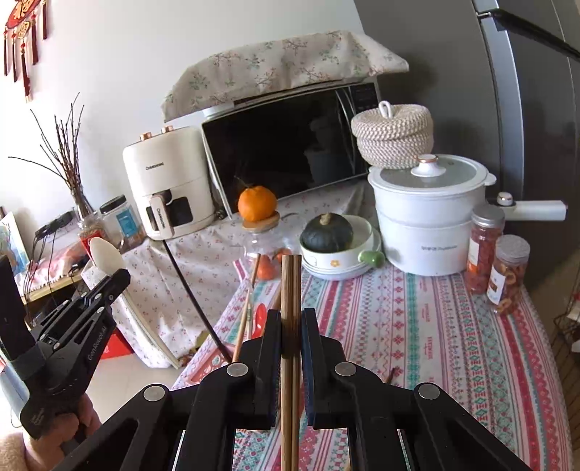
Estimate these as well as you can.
Check whether the distance from the camera to the table seen at (x=435, y=344) is below 65 centimeters.
Yes

Taking depth into account, what's the distance between the squash seen at (x=337, y=242) and the surface at (x=253, y=373)?
Approx. 44.5 centimeters

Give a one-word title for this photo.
Kitchen

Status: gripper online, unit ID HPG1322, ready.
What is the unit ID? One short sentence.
The unit ID is HPG1322.

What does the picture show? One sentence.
A black gripper points at a table with a patterned cloth holding kitchen items, including a white lidded pot, bowls, jars and squashes, with a microwave behind.

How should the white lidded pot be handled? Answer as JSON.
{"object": "white lidded pot", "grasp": "side handle", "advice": "keep it level and make sure the lid stays on"}

